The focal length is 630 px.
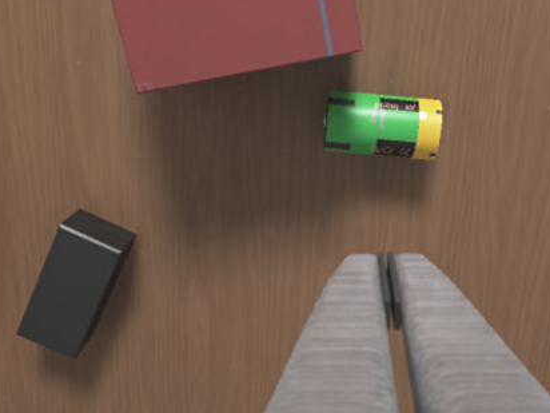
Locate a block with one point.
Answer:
(75, 282)

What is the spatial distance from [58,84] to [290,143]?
0.449 feet

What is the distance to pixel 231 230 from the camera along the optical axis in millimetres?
385

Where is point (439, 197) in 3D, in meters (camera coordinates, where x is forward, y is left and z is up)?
(0.369, -0.099, 0.006)

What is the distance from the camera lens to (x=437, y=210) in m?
0.372

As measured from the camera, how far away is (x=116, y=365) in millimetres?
418

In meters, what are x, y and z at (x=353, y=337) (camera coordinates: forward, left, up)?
(0.109, -0.014, -0.023)

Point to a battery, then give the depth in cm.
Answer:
[382, 124], 32.7 cm

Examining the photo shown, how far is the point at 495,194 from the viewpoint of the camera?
1.200 ft

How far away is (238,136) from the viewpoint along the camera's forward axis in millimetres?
368

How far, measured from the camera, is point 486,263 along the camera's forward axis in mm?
379

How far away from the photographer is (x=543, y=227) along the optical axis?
1.212ft

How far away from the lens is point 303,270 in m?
0.389

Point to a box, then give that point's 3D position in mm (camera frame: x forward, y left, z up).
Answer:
(228, 19), at (272, 20, 81)

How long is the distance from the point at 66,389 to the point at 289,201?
198mm

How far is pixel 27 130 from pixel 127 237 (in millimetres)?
85
